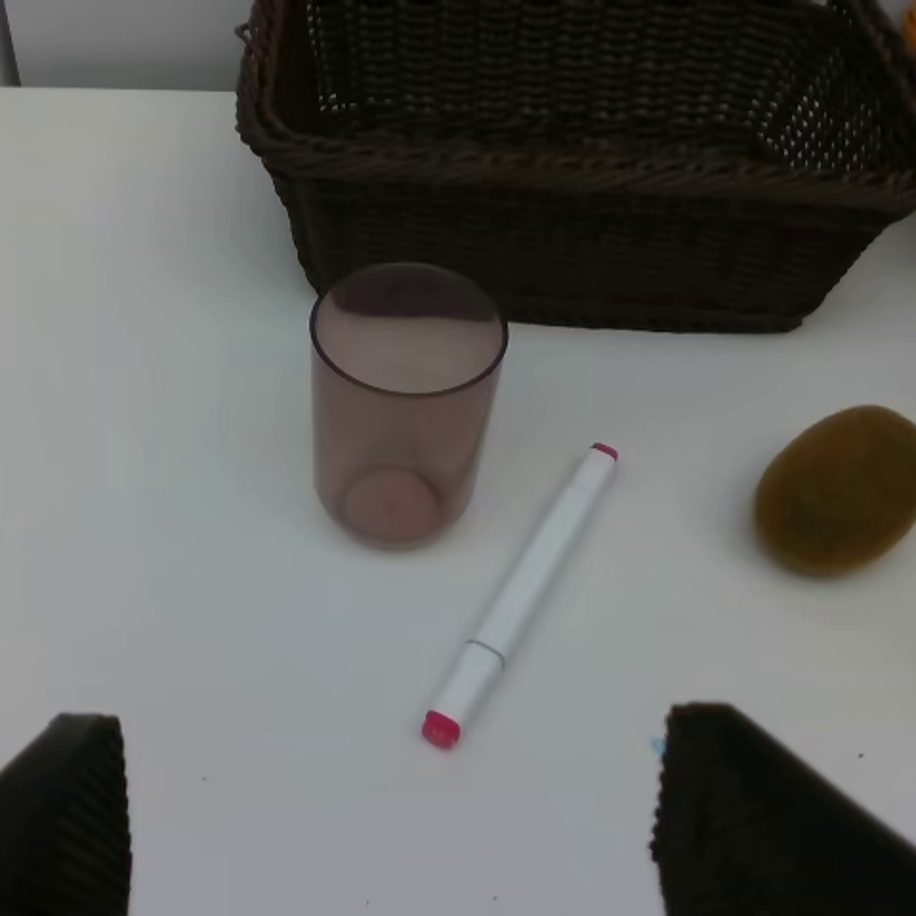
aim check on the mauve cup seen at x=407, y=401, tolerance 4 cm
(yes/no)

No

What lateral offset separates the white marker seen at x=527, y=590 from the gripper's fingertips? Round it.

6 cm right

